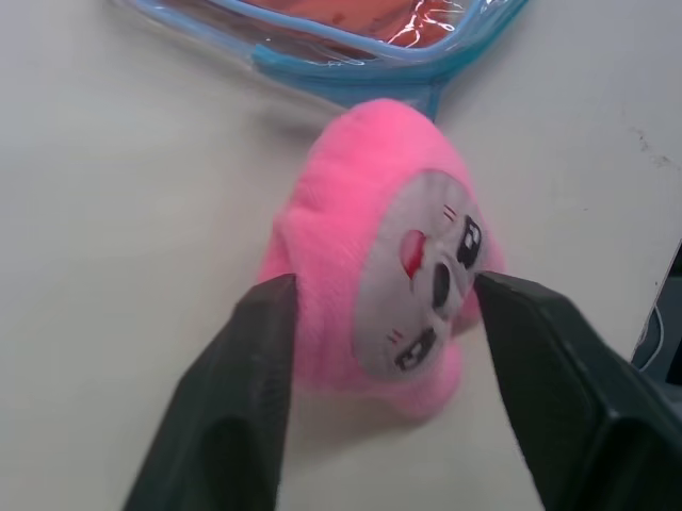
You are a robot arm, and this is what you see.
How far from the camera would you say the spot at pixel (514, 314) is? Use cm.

8.2 centimeters or so.

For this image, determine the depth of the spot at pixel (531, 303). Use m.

Somewhere near 0.076 meters.

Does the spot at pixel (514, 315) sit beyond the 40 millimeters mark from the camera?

Yes.

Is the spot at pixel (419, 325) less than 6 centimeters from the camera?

No.

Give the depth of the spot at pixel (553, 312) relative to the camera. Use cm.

The spot at pixel (553, 312) sits about 7.2 centimeters away.

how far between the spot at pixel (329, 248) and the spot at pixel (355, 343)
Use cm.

Roughly 2.4 centimeters in a straight line.

